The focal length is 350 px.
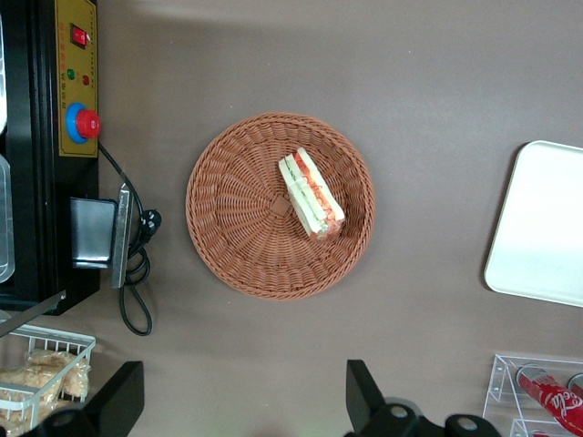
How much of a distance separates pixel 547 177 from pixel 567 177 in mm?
34

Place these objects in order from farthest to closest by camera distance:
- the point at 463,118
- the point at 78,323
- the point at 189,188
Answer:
the point at 78,323, the point at 463,118, the point at 189,188

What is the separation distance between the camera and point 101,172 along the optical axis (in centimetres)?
57.8

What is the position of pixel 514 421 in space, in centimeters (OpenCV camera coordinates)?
(40.8, 36.7, 65.1)

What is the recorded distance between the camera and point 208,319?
622 mm

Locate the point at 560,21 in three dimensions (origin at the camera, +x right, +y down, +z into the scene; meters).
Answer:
(0.414, -0.313, 0.549)

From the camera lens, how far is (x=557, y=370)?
2.089ft

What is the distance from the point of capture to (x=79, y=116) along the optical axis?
19.05 inches

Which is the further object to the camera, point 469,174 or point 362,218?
point 469,174

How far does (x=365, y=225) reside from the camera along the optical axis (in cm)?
54.4

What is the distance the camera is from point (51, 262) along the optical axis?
1.552 feet

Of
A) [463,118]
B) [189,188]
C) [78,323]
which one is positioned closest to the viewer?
[189,188]

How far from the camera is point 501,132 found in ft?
1.88

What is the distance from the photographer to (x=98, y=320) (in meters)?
0.62

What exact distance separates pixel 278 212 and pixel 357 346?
0.28m

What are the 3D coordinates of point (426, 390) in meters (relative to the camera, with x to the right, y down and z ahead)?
(0.243, 0.306, 0.643)

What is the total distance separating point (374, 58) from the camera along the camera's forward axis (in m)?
0.56

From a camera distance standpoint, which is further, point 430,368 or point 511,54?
point 430,368

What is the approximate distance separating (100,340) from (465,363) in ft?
2.15

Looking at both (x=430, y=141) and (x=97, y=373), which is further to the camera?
(x=97, y=373)

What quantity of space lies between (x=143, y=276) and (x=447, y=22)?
25.39 inches

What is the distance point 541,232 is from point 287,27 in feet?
1.77

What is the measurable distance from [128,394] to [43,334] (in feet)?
2.06
